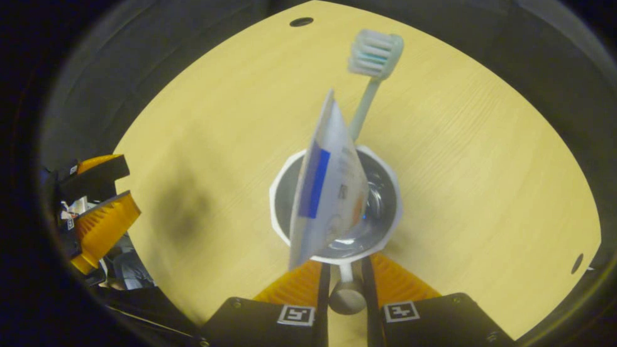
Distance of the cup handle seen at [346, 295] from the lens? 0.099 m.
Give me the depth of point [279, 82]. 0.272 m.
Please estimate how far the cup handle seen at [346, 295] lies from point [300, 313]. 0.045 m.
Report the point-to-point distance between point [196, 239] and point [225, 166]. 0.130 m.
